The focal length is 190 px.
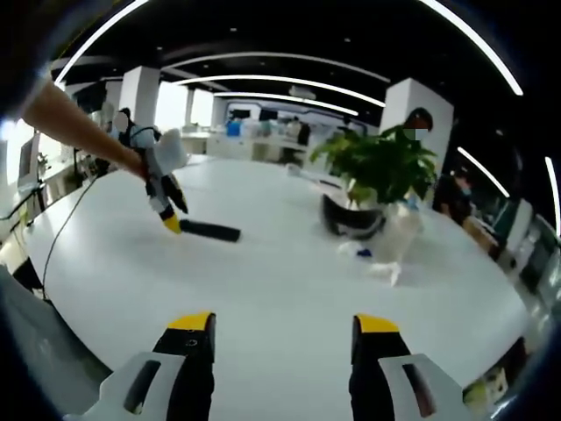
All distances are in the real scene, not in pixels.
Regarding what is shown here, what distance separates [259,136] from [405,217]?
346.6cm

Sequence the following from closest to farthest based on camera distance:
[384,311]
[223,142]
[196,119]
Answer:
1. [384,311]
2. [223,142]
3. [196,119]

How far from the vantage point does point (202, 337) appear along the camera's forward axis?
73 mm

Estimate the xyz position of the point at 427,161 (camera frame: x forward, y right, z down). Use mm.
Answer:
(362, 388, -172)

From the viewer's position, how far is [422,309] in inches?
10.46

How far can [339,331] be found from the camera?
22.6 centimetres

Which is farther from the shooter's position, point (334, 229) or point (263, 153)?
point (263, 153)

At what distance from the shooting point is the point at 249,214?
490 mm

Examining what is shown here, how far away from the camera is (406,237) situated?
333 millimetres

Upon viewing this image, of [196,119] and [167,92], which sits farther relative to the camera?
[196,119]

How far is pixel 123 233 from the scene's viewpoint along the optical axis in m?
0.314

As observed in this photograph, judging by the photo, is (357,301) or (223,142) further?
(223,142)

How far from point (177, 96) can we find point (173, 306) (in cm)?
545.2

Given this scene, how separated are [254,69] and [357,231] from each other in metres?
4.904

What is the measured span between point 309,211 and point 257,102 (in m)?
5.184

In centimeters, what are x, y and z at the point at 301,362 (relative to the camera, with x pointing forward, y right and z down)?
(18.1, 2.3, 16.7)

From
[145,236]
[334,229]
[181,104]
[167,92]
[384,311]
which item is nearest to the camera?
[384,311]

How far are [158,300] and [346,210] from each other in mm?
495

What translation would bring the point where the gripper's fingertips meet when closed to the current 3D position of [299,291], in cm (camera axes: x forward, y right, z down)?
(16.0, 1.6, 5.1)

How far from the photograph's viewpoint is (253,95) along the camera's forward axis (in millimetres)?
4238

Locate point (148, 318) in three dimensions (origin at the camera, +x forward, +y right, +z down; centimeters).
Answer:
(18.2, -18.4, 12.8)

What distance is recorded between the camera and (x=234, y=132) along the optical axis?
3.076 metres

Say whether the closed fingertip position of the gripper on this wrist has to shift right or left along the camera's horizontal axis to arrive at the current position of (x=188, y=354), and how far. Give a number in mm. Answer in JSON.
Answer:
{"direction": "left", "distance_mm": 51}

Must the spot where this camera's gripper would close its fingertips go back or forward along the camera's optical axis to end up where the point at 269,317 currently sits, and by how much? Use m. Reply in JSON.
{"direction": "forward", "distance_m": 0.110}

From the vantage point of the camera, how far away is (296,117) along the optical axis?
4.413m

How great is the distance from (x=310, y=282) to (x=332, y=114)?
520.7 cm

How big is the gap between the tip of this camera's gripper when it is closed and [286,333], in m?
0.126
